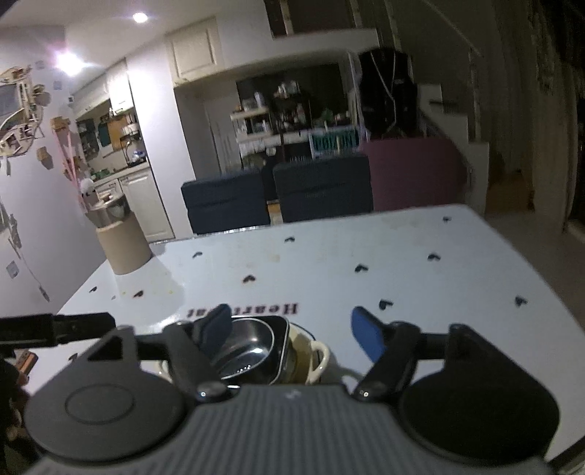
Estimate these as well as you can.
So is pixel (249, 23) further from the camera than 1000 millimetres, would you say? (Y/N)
Y.
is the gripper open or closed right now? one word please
open
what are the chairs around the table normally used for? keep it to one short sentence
they're for sitting on.
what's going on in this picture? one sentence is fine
a dark gripper is reaching toward a dark, rounded container on a table with a white patterned cover, with chairs and shelves in the background.
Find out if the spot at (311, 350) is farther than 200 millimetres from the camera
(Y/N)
Y.
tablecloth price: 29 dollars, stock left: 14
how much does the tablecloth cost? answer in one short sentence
the tablecloth costs 29 dollars.
